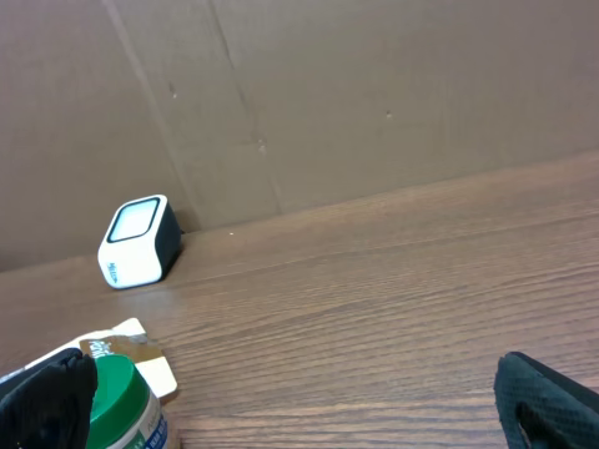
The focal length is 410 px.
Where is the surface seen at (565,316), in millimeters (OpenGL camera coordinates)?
(211, -73, -315)

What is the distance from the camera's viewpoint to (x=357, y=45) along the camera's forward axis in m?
0.531

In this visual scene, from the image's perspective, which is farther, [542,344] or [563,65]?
[563,65]

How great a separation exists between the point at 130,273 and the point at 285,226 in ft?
0.751

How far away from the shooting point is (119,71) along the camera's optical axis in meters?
0.597

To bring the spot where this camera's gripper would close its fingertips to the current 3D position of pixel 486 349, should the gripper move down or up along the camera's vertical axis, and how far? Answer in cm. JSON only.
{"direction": "down", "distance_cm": 6.3}

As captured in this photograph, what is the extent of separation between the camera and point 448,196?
0.547 meters

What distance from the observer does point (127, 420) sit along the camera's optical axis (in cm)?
25.5

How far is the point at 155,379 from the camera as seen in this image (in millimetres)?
370

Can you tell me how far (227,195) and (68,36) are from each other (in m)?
0.324

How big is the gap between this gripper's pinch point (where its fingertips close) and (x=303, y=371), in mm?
266

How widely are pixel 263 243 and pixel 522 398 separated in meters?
0.510

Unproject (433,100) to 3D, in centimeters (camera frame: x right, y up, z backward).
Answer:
(18.4, 17.0, -54.9)

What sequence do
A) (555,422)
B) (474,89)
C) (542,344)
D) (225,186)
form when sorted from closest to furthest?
(555,422), (542,344), (474,89), (225,186)

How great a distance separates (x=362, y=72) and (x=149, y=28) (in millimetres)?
303

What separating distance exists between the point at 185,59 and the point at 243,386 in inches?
17.75

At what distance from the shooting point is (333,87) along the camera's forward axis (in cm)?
56.1

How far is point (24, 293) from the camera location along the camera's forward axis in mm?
673

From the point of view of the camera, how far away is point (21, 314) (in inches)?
23.71

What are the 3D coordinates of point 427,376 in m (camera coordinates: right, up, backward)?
(0.097, -0.115, -0.304)

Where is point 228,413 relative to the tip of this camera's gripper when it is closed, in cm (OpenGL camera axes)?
(-5.8, -11.9, -23.3)

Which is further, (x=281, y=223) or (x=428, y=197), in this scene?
(x=281, y=223)

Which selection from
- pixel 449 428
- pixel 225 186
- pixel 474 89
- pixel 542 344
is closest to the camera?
pixel 449 428

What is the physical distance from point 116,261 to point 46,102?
298 millimetres

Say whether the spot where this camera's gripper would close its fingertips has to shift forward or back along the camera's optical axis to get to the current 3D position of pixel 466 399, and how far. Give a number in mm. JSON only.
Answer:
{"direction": "forward", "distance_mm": 183}

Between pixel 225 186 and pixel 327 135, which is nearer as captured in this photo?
pixel 327 135

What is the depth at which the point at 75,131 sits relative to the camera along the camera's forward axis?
65.6 cm
